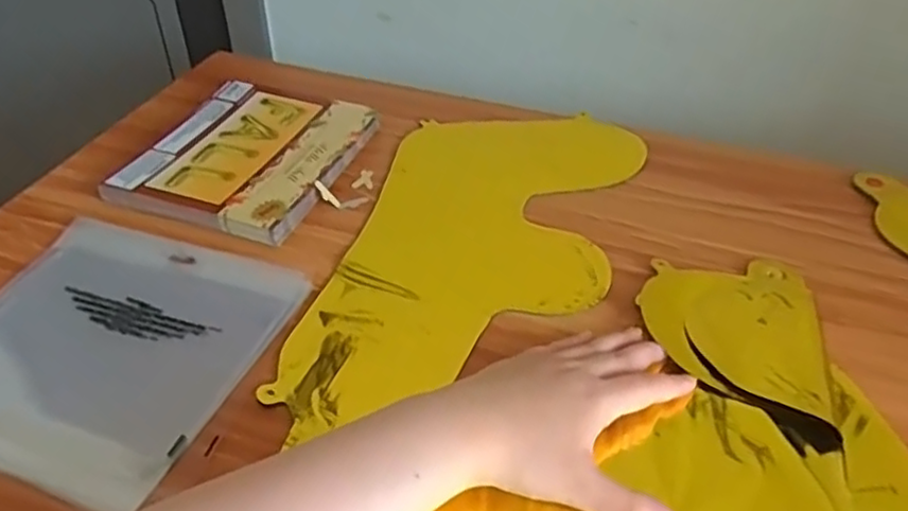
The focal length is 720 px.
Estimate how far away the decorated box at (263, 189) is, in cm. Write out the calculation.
Endpoints: (99, 193), (377, 119)
Actual size ~ 25.4 cm
Size in the image = sqrt((377 - 99)**2 + (193 - 119)**2) = 288 px
Distance = focal length * actual size / size in the image = 720 * 25.4 / 288 = 63.5 cm
